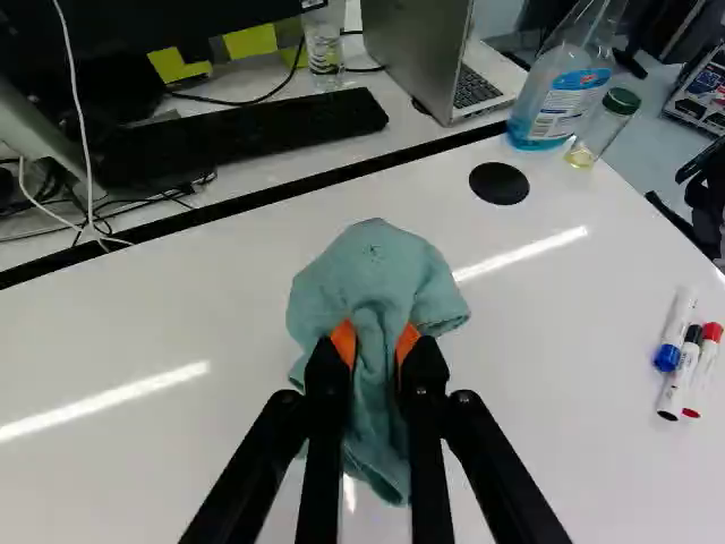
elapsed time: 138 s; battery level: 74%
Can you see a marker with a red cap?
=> Yes, on the right.
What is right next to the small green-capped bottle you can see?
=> A clear bottle of blue liquid is next to it.
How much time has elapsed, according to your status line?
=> The elapsed time is 138 s.
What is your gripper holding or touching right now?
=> My gripper is holding a bunched teal cloth.
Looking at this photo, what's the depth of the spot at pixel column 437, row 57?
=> 394 mm
